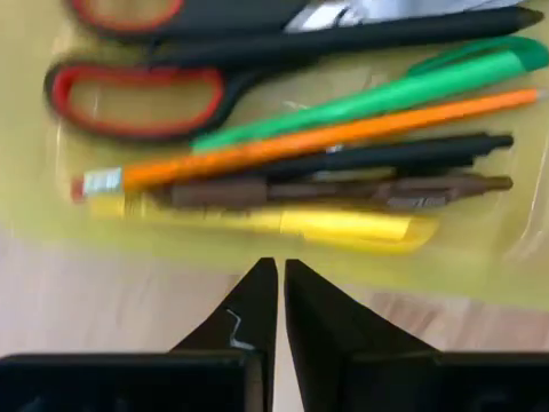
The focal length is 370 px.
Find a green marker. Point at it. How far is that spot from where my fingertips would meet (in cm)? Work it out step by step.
Where the fingertips would meet: at (281, 274), depth ≈ 11.0 cm
Green marker: at (491, 61), depth ≈ 13.5 cm
Forward = object depth - fingertip depth = 13.5 - 11.0 = 2.5 cm
Right of the fingertips ≈ 8.0 cm
Down from the fingertips ≈ -7.4 cm
Distance = √(forward² + right² + down²) = √(2.5² + 8.0² + (-7.4)²) = 11.2 cm
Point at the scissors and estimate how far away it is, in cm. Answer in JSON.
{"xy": [252, 46], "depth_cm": 14.3}
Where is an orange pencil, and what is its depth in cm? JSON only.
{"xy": [133, 177], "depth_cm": 14.2}
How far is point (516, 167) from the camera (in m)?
0.15
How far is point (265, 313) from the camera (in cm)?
7.1
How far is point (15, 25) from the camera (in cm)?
14.8
